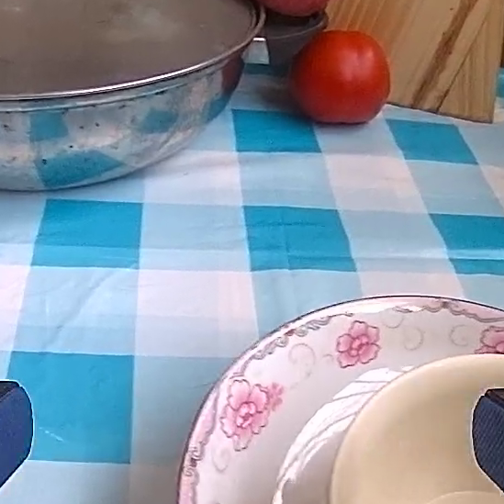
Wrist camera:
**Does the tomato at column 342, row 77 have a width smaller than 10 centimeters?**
yes

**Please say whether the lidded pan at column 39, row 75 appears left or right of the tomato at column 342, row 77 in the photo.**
left

